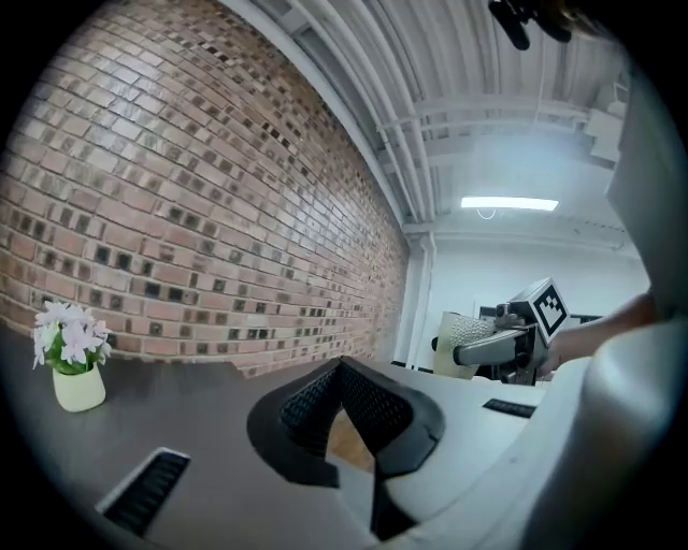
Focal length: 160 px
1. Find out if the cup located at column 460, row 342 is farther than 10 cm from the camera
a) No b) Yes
b) Yes
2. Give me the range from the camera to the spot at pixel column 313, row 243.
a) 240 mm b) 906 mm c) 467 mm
b) 906 mm
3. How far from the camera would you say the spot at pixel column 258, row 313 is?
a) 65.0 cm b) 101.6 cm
a) 65.0 cm
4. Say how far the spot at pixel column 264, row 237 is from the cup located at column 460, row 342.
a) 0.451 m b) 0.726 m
b) 0.726 m
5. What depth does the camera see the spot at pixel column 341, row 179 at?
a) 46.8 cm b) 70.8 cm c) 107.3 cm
c) 107.3 cm
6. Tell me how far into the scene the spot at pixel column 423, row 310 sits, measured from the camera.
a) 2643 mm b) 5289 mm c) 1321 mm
a) 2643 mm
